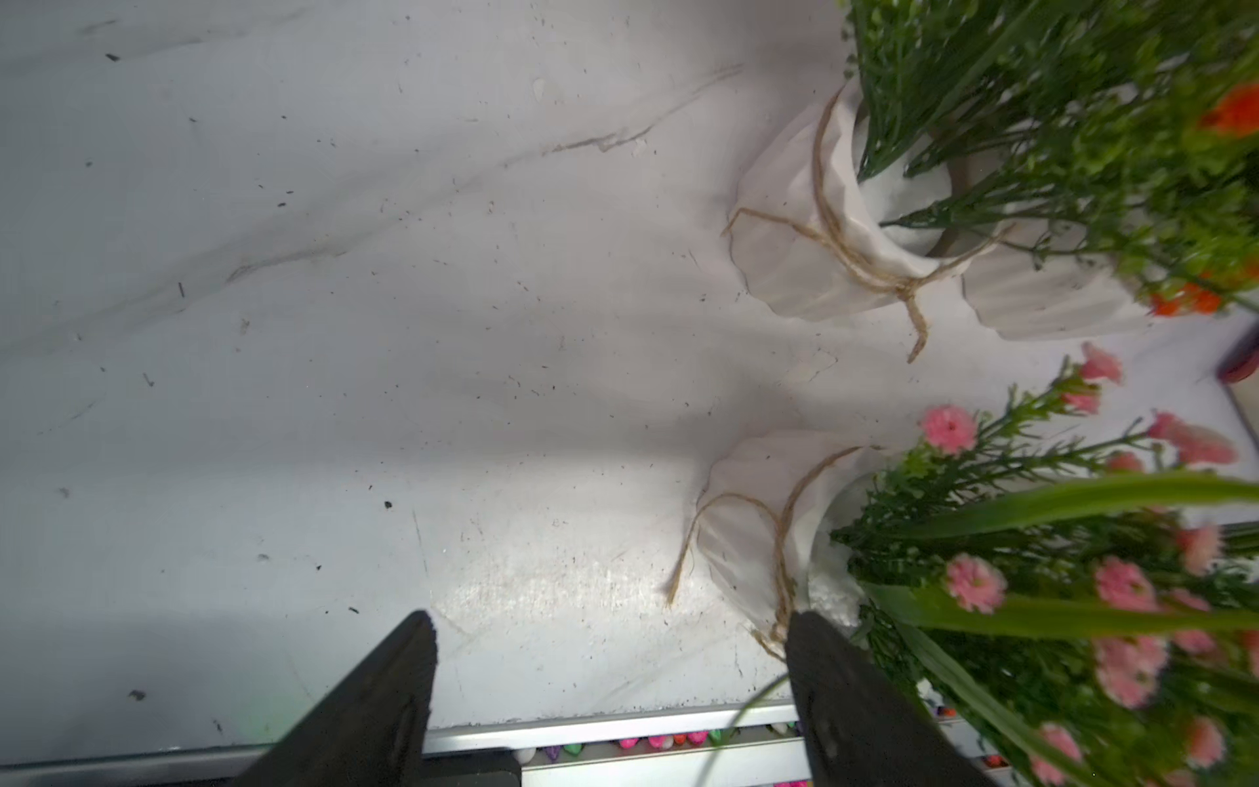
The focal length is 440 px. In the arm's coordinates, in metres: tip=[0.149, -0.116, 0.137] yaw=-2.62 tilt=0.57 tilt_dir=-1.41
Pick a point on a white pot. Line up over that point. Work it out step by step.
White pot: at (793, 271)
Where the gripper would land: (564, 514)
Offset right in the picture ~ 0.099 m
Offset up in the picture ~ 0.106 m
Picture right, in the arm's axes = (cos(yaw), sin(yaw)) = (cos(-2.62), sin(-2.62)) = (-0.867, -0.498)
Picture up, in the arm's axes = (-sin(yaw), cos(yaw)) = (0.498, -0.867)
Move = offset right * picture right + offset up * picture up = 0.099 * (-0.867, -0.498) + 0.106 * (0.498, -0.867) = (-0.033, -0.141) m
Goal = tip + move = (0.149, -0.116) + (-0.033, -0.141) = (0.116, -0.257) m
Distance to move = sqrt((-0.033)**2 + (-0.141)**2) = 0.145 m
Already lined up (within 0.02 m)? 0.145 >= 0.02, so no
